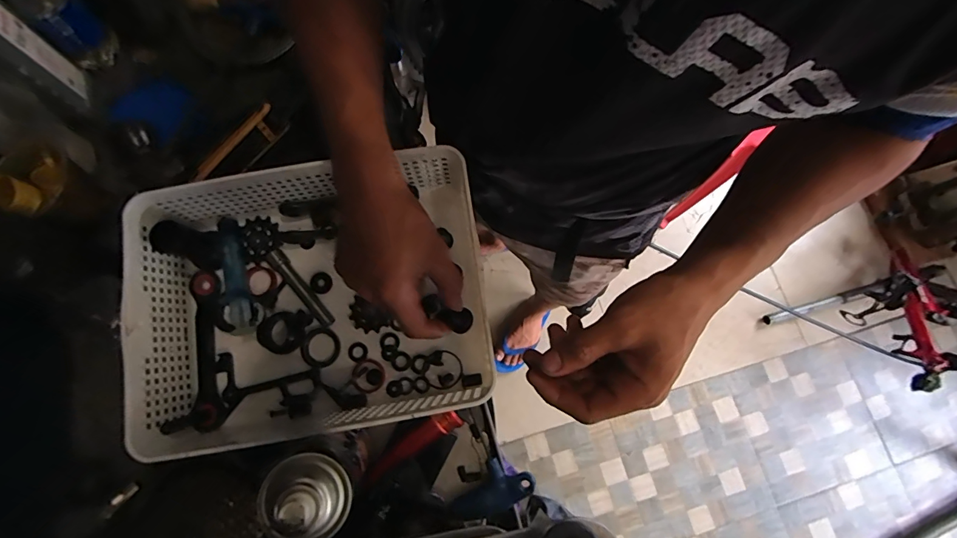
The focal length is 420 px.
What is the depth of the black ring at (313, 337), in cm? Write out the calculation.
Edges: (319, 327), (319, 368)
Physical size ≈ 4.4 cm
Size in pixels = 368 - 327 = 41 px
Distance from the camera = focal length × physical size / size in pixels = 420 × 4.4 / 41 = 45.1 cm
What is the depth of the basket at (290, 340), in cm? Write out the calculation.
Edges: (118, 331), (482, 270)
Physical size ≈ 37.4 cm
Size in pixels = √((482 - 118)² + (331 - 270)²) = 369 px
Distance from the camera = focal length × physical size / size in pixels = 420 × 37.4 / 369 = 42.6 cm
